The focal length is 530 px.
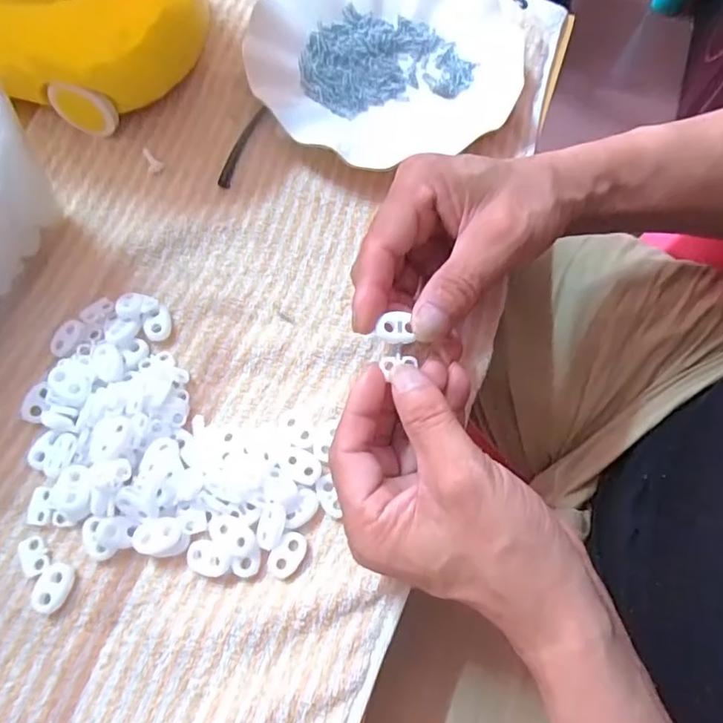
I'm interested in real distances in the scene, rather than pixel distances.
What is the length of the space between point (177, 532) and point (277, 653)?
75 millimetres

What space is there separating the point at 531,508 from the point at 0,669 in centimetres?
25.2

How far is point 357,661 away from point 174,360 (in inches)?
7.18

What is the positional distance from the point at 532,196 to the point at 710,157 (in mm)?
119

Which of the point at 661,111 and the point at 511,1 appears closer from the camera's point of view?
the point at 511,1

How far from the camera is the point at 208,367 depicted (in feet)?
0.985

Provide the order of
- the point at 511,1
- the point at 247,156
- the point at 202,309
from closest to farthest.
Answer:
the point at 202,309, the point at 247,156, the point at 511,1

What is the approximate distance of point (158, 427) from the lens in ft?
0.909

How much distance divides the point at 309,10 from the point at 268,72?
0.072 meters

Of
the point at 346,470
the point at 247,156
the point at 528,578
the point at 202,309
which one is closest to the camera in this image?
the point at 528,578

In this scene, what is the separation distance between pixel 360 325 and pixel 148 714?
204mm

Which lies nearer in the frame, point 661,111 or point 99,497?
point 99,497

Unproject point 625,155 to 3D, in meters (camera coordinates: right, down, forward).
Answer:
(0.138, -0.107, 0.279)

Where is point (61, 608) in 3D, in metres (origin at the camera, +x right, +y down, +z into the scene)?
(-0.144, 0.118, 0.256)

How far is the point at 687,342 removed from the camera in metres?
0.386

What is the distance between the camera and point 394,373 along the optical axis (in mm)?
249

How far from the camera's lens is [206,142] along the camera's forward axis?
35.4 centimetres

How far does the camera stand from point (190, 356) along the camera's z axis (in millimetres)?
301

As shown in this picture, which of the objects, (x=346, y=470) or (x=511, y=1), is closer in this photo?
(x=346, y=470)

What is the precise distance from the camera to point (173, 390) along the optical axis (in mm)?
287

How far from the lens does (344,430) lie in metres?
0.242

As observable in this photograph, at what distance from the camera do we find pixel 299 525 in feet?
0.886

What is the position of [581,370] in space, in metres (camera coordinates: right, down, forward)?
(0.166, 0.006, 0.403)
